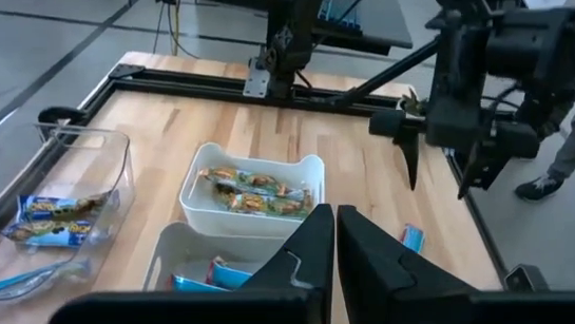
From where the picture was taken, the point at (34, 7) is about 298.0 centimetres away.
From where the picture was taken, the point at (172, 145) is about 64.8 centimetres away.
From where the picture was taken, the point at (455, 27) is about 34.5 centimetres away.
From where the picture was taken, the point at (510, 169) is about 201.5 centimetres away.
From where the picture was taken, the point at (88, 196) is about 54.3 centimetres away.
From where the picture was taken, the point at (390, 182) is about 63.1 centimetres away.
